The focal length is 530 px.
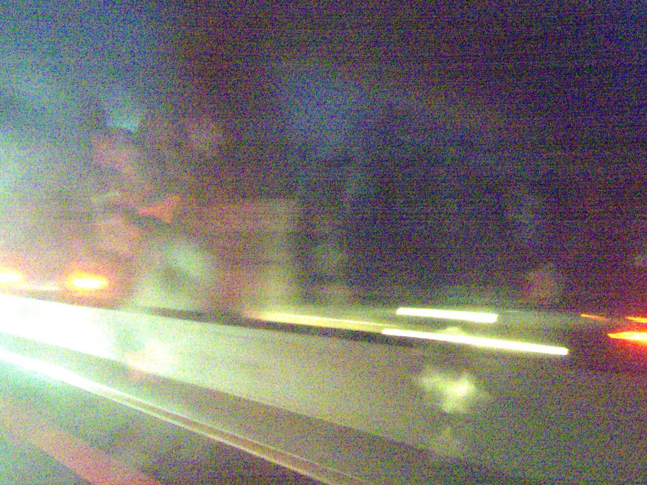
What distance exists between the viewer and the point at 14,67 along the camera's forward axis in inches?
47.5

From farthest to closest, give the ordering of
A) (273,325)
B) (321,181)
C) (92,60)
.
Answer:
(321,181) > (273,325) > (92,60)

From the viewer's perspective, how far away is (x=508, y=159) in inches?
1411

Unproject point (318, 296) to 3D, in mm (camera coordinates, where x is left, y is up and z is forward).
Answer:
(347, -4317, 43580)

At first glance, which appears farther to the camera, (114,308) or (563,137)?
(563,137)

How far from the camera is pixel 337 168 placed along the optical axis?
49873 mm

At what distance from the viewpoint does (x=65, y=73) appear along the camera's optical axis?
4.29 feet

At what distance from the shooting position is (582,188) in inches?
1503

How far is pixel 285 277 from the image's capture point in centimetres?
5175

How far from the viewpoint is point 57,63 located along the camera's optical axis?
132 cm

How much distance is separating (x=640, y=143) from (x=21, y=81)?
68.1 feet

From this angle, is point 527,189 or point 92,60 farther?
point 527,189

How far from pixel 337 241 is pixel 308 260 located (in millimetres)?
3757

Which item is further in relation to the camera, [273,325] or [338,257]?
[338,257]

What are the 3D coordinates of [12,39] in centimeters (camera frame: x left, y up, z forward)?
(69, 44, 123)

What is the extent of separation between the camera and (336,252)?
52.1 meters

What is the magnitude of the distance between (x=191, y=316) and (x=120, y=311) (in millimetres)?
1081

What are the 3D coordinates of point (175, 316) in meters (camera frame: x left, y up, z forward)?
(2.34, -1.15, 8.60)

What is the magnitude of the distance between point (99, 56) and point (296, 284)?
48.0 m

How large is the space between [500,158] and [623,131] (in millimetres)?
25650

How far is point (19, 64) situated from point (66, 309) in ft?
23.4

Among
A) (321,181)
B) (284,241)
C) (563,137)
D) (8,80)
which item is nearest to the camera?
(8,80)

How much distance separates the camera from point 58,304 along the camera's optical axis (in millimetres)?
7773
